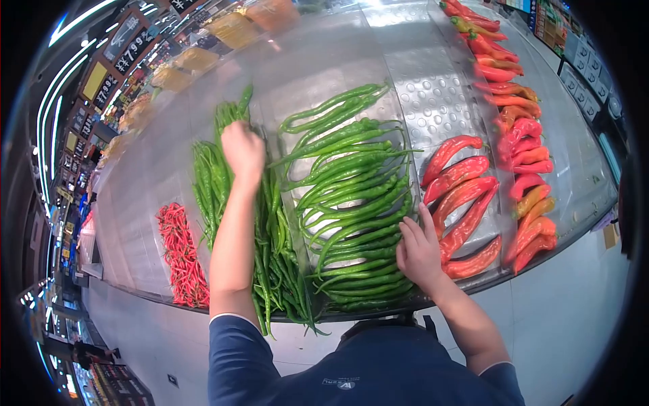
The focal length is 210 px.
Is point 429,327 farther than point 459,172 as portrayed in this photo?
Yes

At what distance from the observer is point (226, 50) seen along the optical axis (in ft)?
1.661

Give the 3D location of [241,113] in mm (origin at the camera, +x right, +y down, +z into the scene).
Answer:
(-216, -252, 488)

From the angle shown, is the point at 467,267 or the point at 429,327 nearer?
the point at 467,267

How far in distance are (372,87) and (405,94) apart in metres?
0.086

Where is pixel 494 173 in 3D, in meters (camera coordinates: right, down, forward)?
(0.454, -0.089, 0.398)

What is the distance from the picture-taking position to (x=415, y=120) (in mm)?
427

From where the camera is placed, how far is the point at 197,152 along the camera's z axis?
21.52 inches

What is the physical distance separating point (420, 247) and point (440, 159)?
20.9 cm

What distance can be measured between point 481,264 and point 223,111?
82.1 centimetres

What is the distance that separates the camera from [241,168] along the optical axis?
14.00 inches

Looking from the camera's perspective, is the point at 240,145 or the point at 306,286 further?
the point at 306,286

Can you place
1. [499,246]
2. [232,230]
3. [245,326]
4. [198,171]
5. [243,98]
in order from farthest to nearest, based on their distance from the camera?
1. [198,171]
2. [243,98]
3. [499,246]
4. [232,230]
5. [245,326]

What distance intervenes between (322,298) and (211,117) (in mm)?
638

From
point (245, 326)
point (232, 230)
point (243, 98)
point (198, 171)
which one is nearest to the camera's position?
point (245, 326)

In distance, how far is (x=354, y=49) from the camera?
1.367ft

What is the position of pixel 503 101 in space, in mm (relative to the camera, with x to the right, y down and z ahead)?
(460, -268, 315)

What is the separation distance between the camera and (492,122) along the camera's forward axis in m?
0.334

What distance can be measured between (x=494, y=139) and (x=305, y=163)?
485 mm

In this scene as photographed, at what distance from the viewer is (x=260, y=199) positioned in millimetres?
509

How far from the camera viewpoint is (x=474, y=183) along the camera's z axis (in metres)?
0.386

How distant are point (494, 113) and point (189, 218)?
0.950 meters

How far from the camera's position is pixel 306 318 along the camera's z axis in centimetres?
45.1
